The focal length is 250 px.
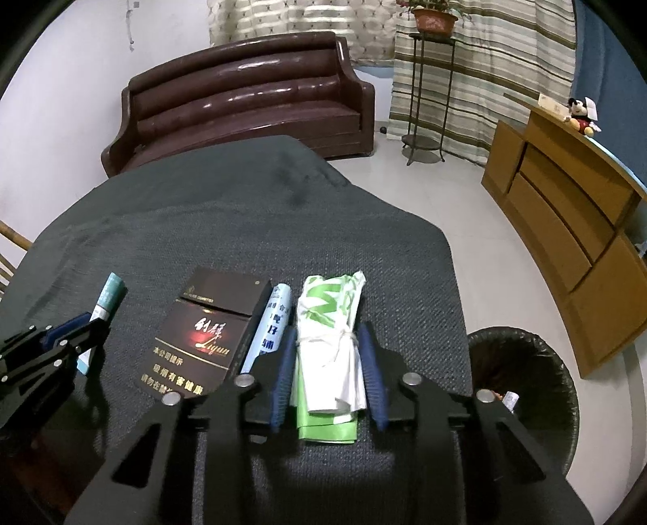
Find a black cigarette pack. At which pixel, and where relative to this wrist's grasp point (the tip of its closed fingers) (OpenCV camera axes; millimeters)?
(202,335), offset (-66, -3, -14)

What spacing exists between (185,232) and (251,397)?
186mm

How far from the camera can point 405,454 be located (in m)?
0.09

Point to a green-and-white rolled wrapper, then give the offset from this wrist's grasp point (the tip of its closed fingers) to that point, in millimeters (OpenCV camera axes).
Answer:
(330, 323), offset (0, -13, -17)

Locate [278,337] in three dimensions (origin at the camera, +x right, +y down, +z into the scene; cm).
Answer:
(-2.4, 3.2, 11.6)

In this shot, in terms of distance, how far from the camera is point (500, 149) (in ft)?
3.32

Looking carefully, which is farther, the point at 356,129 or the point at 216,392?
the point at 356,129

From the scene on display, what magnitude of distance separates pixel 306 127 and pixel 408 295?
1450mm

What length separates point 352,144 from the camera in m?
1.44

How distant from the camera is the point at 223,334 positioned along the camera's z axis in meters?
0.12

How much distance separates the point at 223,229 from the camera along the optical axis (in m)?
0.20

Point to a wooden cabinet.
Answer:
[566,226]

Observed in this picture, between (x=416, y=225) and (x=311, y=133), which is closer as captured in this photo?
(x=416, y=225)

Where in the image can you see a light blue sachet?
(269, 323)

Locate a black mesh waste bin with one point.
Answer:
[538, 387]

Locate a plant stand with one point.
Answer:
[425, 101]

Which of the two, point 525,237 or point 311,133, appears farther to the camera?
point 311,133

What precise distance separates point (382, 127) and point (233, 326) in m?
2.20

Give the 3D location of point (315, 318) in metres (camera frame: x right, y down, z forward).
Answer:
(-0.006, 0.022, 0.114)

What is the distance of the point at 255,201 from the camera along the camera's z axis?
9.42 inches

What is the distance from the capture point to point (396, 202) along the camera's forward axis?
1185 mm

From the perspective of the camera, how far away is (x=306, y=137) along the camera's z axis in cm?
134.4

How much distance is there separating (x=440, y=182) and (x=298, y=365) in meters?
1.52
